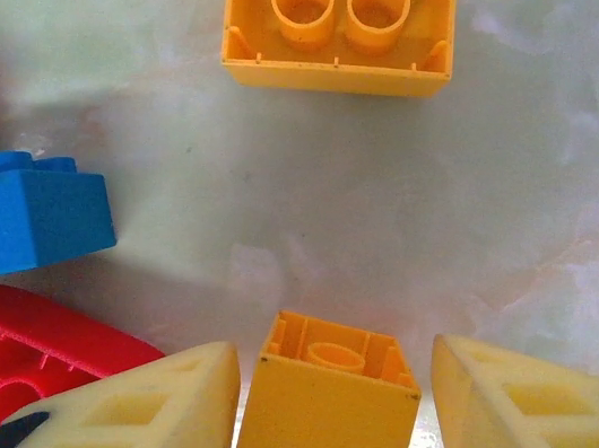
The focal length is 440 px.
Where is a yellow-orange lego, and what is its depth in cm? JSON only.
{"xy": [298, 27], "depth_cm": 9.2}
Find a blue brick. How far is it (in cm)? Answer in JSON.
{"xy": [33, 213], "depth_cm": 8.5}
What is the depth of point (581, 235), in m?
0.113
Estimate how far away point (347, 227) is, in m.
0.114
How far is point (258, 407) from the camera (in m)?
0.077
